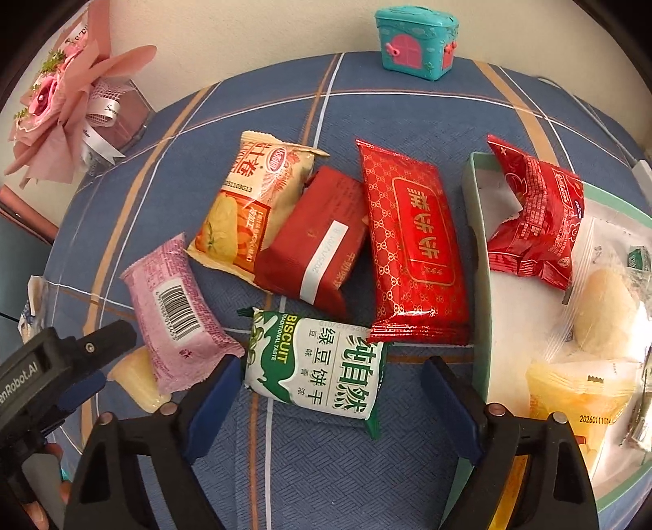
Query: Which is nearest the camera out of the mint-rimmed tray seen at x=476, y=228 and the spot at pixel x=144, y=144?
Result: the mint-rimmed tray seen at x=476, y=228
Query: Which is nearest the camera out of the spot at pixel x=202, y=425 and the yellow-orange packet seen at x=253, y=203?
Result: the spot at pixel x=202, y=425
Query: Which is nearest the camera out of the dark red packet seen at x=313, y=244 and the spot at pixel x=424, y=100?
Result: the dark red packet seen at x=313, y=244
Query: Which is nearest the camera out of the bright red packet seen at x=415, y=244 and the spot at pixel x=156, y=112?
Result: the bright red packet seen at x=415, y=244
